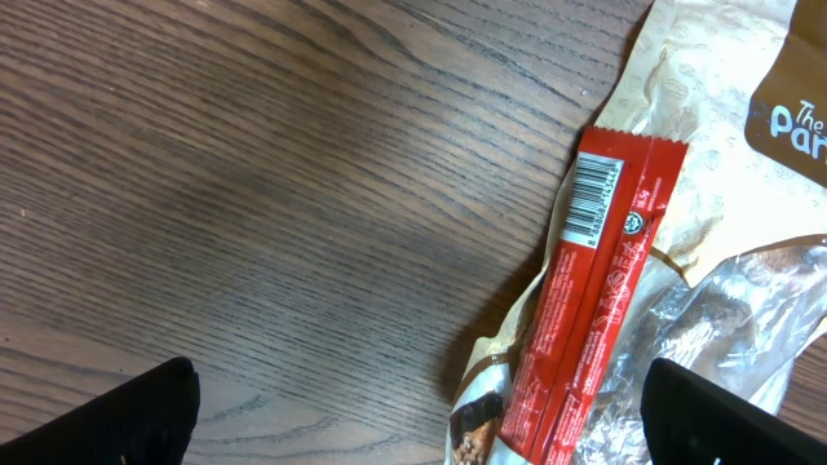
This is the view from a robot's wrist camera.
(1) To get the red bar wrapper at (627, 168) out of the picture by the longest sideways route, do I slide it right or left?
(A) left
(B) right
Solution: A
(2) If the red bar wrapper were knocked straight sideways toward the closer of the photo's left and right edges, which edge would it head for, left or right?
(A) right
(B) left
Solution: A
